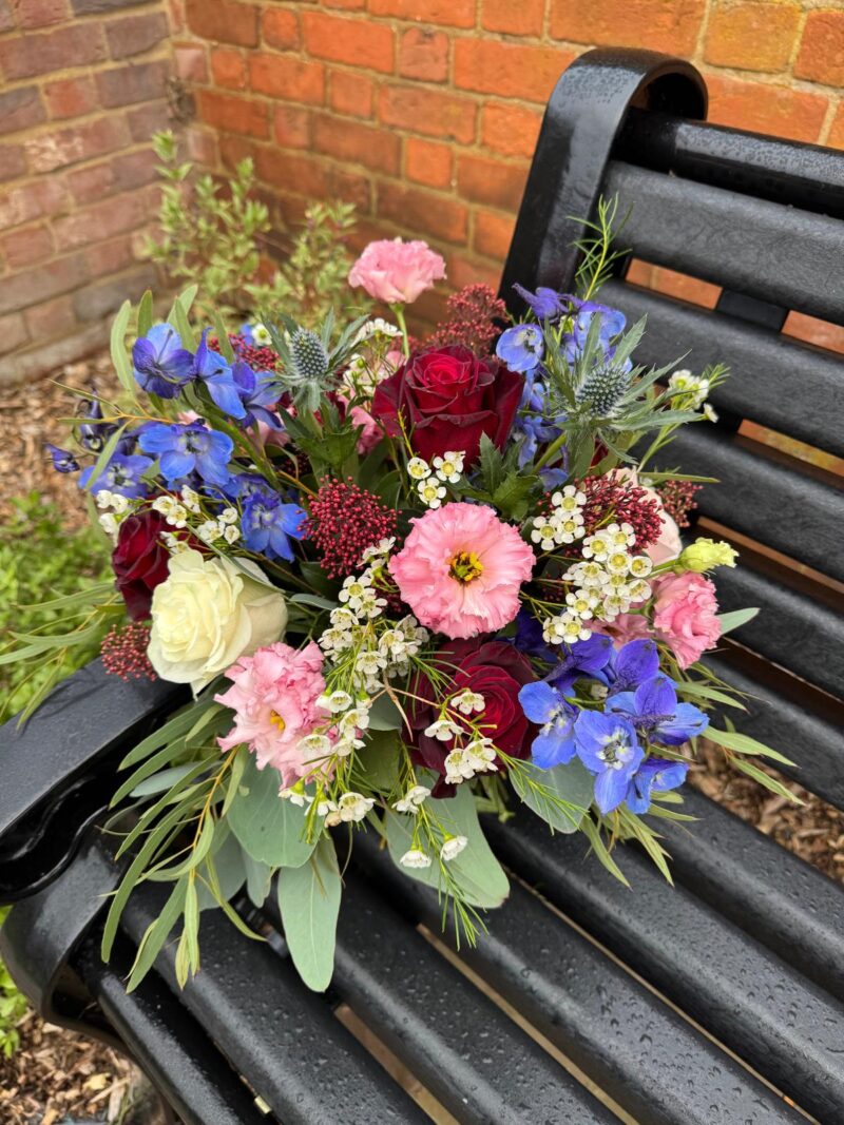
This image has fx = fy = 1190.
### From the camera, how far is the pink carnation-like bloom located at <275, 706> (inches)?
Roughly 26.7in

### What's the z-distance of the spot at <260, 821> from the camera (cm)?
Roughly 74.6cm

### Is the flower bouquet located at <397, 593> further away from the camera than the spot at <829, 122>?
No

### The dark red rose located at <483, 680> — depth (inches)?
Roughly 26.3in

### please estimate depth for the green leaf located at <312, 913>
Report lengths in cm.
Roughly 75.3cm

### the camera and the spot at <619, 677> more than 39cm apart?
Yes

